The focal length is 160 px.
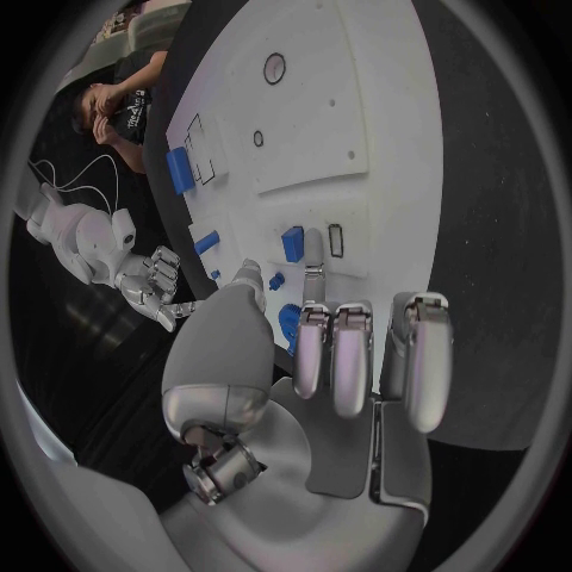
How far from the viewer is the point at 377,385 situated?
0.630 ft

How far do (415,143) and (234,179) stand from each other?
0.183 m

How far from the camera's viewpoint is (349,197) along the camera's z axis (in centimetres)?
11.2

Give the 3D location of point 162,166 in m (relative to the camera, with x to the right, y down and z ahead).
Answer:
(-0.316, -0.239, 0.289)

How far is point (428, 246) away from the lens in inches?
3.55

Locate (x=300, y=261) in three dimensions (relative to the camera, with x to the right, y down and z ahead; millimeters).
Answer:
(12, -20, 168)

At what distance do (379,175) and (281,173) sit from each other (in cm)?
7.9

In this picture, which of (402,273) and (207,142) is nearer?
(402,273)

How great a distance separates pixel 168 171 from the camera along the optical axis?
0.278 metres

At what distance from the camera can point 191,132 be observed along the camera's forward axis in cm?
15.1

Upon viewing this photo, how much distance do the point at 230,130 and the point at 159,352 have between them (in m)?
1.338

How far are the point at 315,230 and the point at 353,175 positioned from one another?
4.8cm

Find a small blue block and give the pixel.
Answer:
(291, 244)

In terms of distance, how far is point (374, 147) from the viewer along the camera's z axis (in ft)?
0.277

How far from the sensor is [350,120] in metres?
0.079

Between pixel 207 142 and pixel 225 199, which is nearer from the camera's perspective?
pixel 207 142

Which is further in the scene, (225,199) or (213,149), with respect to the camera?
(225,199)

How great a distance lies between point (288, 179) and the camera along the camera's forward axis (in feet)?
0.415
